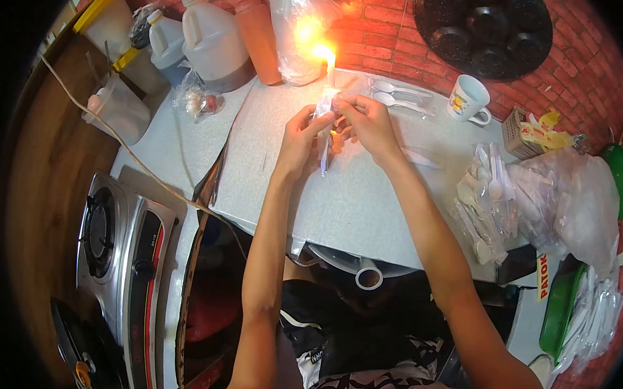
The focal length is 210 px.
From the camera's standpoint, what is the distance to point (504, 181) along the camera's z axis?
1.022ft

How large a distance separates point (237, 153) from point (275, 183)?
0.163 meters

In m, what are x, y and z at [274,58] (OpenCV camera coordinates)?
(-0.091, -0.313, 0.416)

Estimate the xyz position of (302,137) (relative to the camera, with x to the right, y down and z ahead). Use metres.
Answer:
(-0.015, -0.087, 0.316)

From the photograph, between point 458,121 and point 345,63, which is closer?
point 458,121

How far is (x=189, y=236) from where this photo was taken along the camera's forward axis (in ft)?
1.332

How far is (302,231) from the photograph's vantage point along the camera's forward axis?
392 mm

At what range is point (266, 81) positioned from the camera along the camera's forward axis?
478mm

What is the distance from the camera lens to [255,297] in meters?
0.323

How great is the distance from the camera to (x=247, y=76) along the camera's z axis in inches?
19.08

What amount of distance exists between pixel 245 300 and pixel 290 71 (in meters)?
0.479

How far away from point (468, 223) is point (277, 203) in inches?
14.77

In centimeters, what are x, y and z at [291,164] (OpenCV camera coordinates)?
(-3.2, -4.7, 33.6)

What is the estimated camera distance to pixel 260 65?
43.7cm

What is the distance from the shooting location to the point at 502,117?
38.5 centimetres

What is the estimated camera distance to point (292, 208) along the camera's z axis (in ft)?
1.304

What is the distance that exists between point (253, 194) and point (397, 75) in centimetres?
44.9

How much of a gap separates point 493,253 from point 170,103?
2.818 ft

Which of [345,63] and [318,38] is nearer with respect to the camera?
[318,38]

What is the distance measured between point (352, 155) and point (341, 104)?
119 millimetres

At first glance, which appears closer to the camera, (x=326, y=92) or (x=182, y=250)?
(x=326, y=92)
